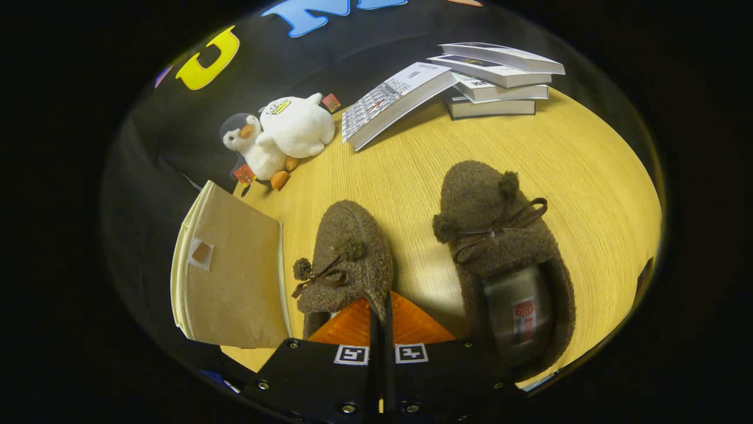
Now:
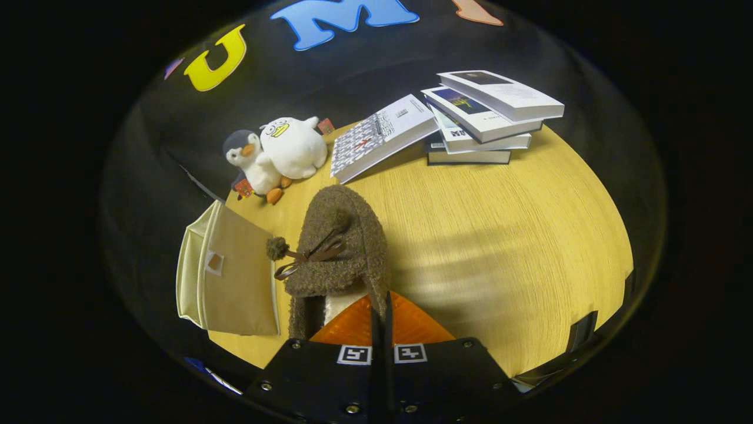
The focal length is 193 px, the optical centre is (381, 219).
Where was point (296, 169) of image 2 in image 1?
[302, 146]
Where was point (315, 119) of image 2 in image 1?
[318, 95]
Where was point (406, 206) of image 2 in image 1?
[440, 160]
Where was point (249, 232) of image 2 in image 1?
[248, 215]
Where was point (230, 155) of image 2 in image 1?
[228, 138]
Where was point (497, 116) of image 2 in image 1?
[511, 68]
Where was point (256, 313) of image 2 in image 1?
[259, 319]
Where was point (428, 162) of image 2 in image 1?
[452, 118]
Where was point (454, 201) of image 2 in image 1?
[495, 150]
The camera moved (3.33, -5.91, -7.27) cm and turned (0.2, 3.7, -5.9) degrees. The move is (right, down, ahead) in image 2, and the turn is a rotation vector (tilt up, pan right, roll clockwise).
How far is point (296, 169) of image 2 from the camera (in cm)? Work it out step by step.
In image 1: (302, 146)
Lens distortion: too large to triangulate
Depth by eye ≈ 42.9 cm
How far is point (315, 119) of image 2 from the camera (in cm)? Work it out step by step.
In image 1: (318, 95)
Lens distortion: too large to triangulate
Depth by eye ≈ 42.2 cm
